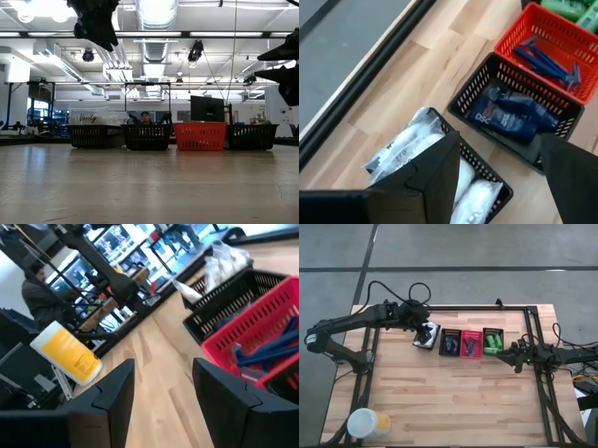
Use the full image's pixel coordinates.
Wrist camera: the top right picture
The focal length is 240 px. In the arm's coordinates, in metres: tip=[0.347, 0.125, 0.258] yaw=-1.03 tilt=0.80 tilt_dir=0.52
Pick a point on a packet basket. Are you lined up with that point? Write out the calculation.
Packet basket: at (499, 179)
Spot straight below the gripper: (486, 186)
Error right in the image ~ 0.016 m
Error up in the image ~ 0.010 m
Image right, in the arm's axes = (cos(yaw), sin(yaw)) = (cos(-1.03), sin(-1.03)) = (0.515, -0.857)
Image up, in the arm's axes = (-sin(yaw), cos(yaw)) = (0.857, 0.515)
Move = error right * image right + error up * image up = 0.016 * (0.515, -0.857) + 0.010 * (0.857, 0.515) = (0.017, -0.009) m
New position = tip + move = (0.347, 0.125) + (0.017, -0.009) = (0.364, 0.116) m
Length of the move = sqrt(0.017**2 + (-0.009)**2) = 0.019 m
Lined up (within 0.02 m)? 0.019 < 0.02, so yes
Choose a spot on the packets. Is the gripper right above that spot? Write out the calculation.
Packets: at (416, 142)
Spot straight below the gripper: (486, 186)
Error right in the image ~ -0.084 m
Error up in the image ~ 0.050 m
Image right, in the arm's axes = (cos(yaw), sin(yaw)) = (cos(-1.03), sin(-1.03)) = (0.515, -0.857)
Image up, in the arm's axes = (-sin(yaw), cos(yaw)) = (0.857, 0.515)
Move = error right * image right + error up * image up = -0.084 * (0.515, -0.857) + 0.050 * (0.857, 0.515) = (0.000, 0.098) m
New position = tip + move = (0.347, 0.125) + (0.000, 0.098) = (0.347, 0.223) m
Length of the move = sqrt(0.000**2 + 0.098**2) = 0.098 m
Lined up (within 0.02 m)? 0.098 >= 0.02, so no
